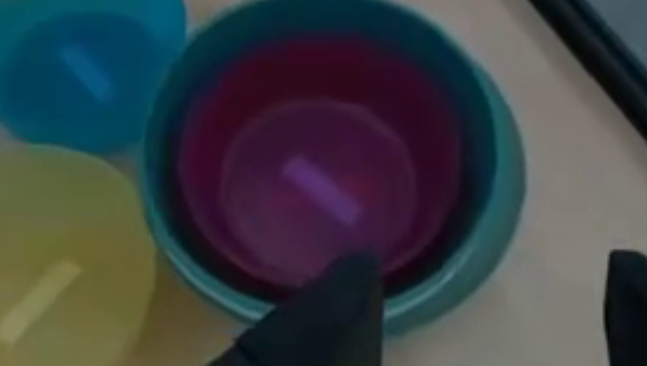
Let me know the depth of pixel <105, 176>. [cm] Approximately 39.6 cm
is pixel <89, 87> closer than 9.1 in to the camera No
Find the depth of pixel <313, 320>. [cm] Approximately 8.3 cm
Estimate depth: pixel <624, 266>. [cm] Approximately 9.6 cm
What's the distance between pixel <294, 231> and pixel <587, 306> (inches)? Approximately 6.3 in
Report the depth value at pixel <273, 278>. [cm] Approximately 31.9 cm
